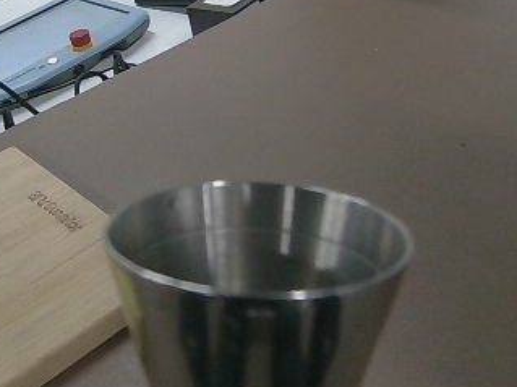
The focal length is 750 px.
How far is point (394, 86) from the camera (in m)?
0.630
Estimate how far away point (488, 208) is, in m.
0.476
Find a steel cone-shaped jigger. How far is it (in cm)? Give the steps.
Position in the image: (227, 310)
Endpoints: (130, 328), (380, 328)
Size in the image = 380 - 130 = 250 px
True size ≈ 3.7 cm
Depth = focal length × true size / size in the image = 750 × 3.7 / 250 = 11.1 cm
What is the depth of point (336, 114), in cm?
61.0
